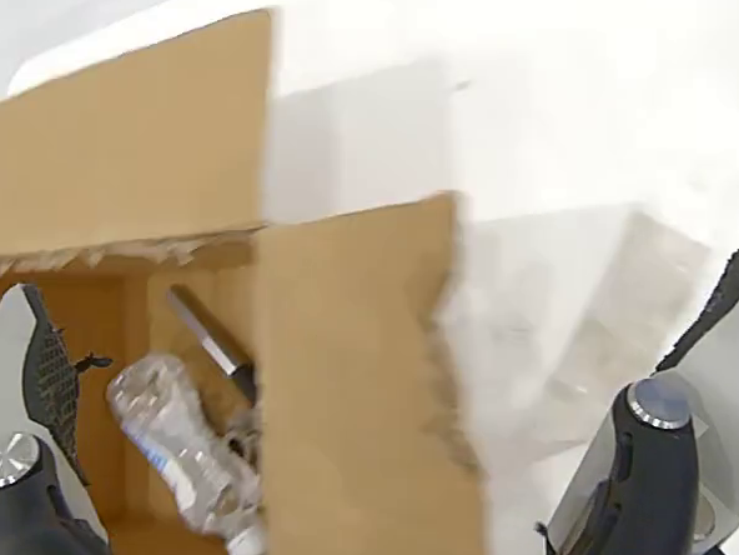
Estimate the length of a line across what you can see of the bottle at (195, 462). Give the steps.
Actual size: about 5.3 cm
Endpoints: (166, 482), (224, 444)
Size in the image = sqrt((224 - 166)^2 + (482 - 444)^2) = 69 px
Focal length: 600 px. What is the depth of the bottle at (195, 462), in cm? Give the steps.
Distance from the camera = focal length * actual size / size in the image = 600 * 5.3 / 69 = 46.1 cm
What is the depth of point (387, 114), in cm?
43.9
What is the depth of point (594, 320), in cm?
35.5
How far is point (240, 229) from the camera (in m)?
0.291
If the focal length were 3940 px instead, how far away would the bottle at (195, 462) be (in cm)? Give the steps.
Distance from the camera = focal length * actual size / size in the image = 3940 * 5.3 / 69 = 302.6 cm
